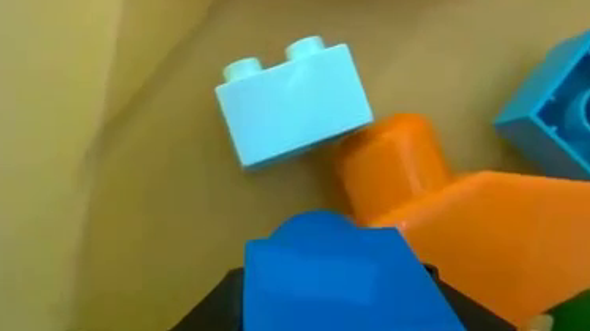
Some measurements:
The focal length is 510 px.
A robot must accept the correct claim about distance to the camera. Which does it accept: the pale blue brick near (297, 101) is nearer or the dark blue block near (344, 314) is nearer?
the dark blue block is nearer
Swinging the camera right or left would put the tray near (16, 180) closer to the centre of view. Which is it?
left
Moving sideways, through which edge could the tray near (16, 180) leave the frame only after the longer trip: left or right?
right
